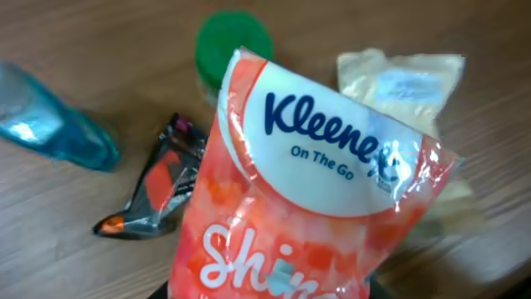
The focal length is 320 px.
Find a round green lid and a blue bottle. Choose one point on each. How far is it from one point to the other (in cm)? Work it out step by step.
Round green lid: pixel (232, 29), depth: about 27.0 cm
Blue bottle: pixel (5, 97), depth: about 15.8 cm
Gap in the image plane: about 13.0 cm
Depth gap = 27.0 - 15.8 = 11.2 cm
Total distance = sqrt(gap in the image plane^2 + depth gap^2) = sqrt(13.0^2 + 11.2^2) = 17.2 cm
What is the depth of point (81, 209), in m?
0.31
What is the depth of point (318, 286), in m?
0.07
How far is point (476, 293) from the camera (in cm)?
39.3
